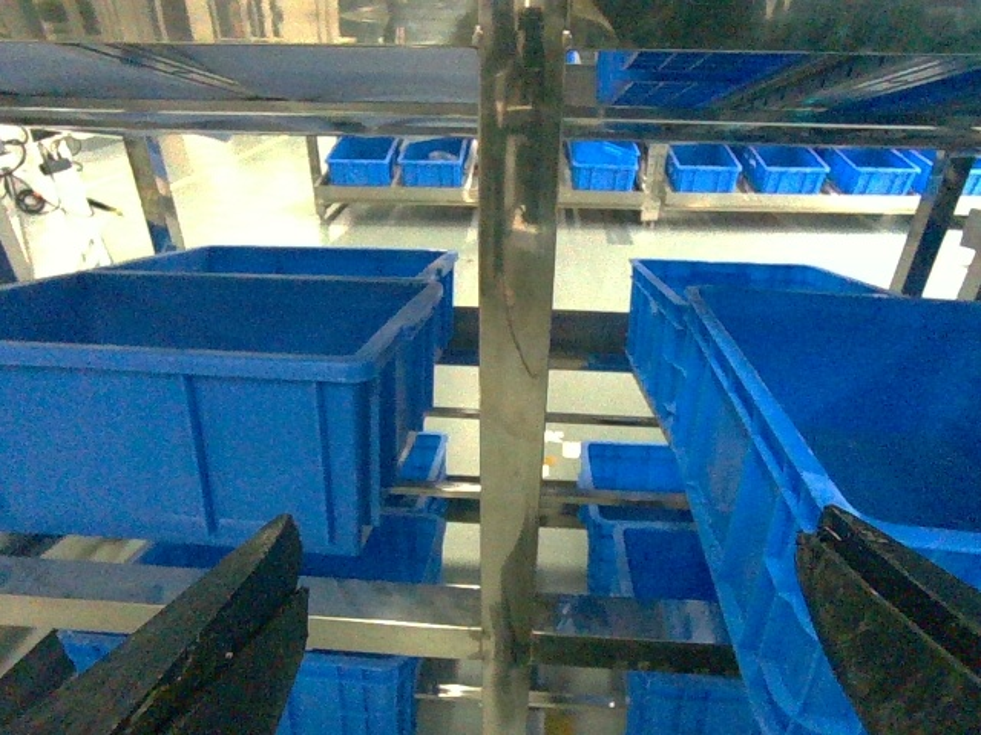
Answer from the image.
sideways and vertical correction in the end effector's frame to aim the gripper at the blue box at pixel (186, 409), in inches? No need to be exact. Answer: Left by 9 in, then down by 7 in.
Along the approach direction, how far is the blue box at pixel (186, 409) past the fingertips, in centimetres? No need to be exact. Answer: 30 cm.
